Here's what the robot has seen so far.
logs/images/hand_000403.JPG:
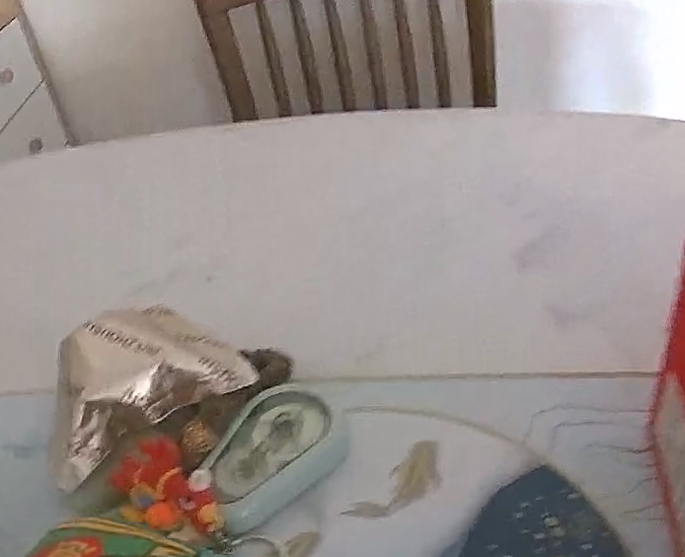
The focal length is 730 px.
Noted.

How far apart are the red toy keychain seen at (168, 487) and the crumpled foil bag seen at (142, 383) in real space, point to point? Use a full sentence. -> The Euclidean distance from the red toy keychain seen at (168, 487) to the crumpled foil bag seen at (142, 383) measures 5.6 cm.
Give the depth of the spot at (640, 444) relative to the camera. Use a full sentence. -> The spot at (640, 444) sits 31.1 cm from the camera.
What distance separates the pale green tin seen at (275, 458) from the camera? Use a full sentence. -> The pale green tin seen at (275, 458) has a depth from the camera of 30.6 cm.
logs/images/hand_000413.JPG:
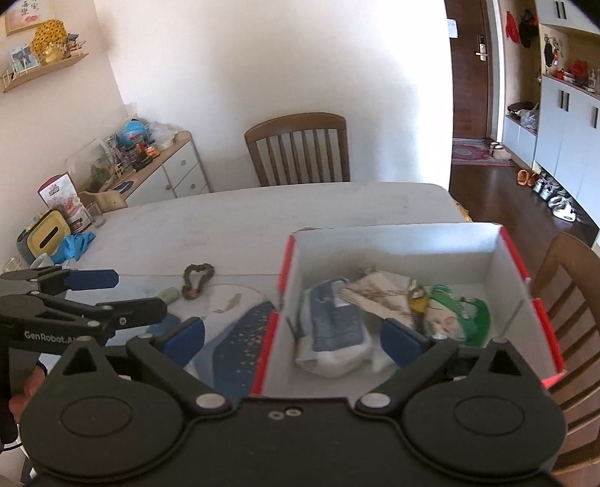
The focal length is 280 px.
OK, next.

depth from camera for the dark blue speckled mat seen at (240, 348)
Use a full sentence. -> The dark blue speckled mat seen at (240, 348) sits 36.3 cm from the camera.
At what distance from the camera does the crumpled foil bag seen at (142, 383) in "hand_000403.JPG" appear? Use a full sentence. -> The crumpled foil bag seen at (142, 383) in "hand_000403.JPG" has a depth from the camera of 31.6 cm.
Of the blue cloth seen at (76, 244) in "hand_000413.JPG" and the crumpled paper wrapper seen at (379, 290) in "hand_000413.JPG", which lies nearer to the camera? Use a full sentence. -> Between the blue cloth seen at (76, 244) in "hand_000413.JPG" and the crumpled paper wrapper seen at (379, 290) in "hand_000413.JPG", the one closer to the camera is the crumpled paper wrapper.
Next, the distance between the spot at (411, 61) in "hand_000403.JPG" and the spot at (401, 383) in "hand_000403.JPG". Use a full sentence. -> The spot at (411, 61) in "hand_000403.JPG" and the spot at (401, 383) in "hand_000403.JPG" sit about 92.4 cm from each other.
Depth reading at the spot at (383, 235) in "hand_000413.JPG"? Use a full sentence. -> Looking through the camera, the spot at (383, 235) in "hand_000413.JPG" is about 33.0 cm away.
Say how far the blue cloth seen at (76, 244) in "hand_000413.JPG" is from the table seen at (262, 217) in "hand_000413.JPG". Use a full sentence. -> In the real scene, the blue cloth seen at (76, 244) in "hand_000413.JPG" and the table seen at (262, 217) in "hand_000413.JPG" are separated by 60.3 cm, point to point.
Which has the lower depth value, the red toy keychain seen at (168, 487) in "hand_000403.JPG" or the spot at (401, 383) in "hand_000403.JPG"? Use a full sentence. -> Of the spot at (401, 383) in "hand_000403.JPG" and the red toy keychain seen at (168, 487) in "hand_000403.JPG", the one nearer the lens is the red toy keychain seen at (168, 487) in "hand_000403.JPG".
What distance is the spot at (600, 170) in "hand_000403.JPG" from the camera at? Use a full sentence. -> From the lens, the spot at (600, 170) in "hand_000403.JPG" is about 49.7 cm away.
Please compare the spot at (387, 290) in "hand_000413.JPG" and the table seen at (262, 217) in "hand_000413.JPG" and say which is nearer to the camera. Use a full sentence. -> Comparing the spot at (387, 290) in "hand_000413.JPG" with the table seen at (262, 217) in "hand_000413.JPG", the nearer to the camera is the spot at (387, 290) in "hand_000413.JPG".
